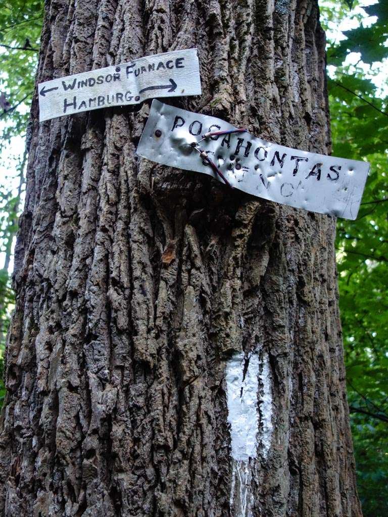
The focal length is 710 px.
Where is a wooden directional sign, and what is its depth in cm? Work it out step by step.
Position in the image: (122, 84)
Opposite edges: (39, 101), (197, 67)
Apparent size = √((197 - 39)² + (101 - 67)²) = 162 px
Actual size ≈ 23.4 cm
Distance = focal length × actual size / apparent size = 710 × 23.4 / 162 = 102.6 cm
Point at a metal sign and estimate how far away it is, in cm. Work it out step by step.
Position in the image: (255, 163)
Opposite edges: (145, 127), (360, 196)
Apparent size = √((360 - 145)² + (196 - 127)²) = 226 px
Actual size ≈ 31.4 cm
Distance = focal length × actual size / apparent size = 710 × 31.4 / 226 = 98.6 cm
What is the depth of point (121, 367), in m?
0.901
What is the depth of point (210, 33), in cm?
102.8
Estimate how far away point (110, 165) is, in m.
0.996
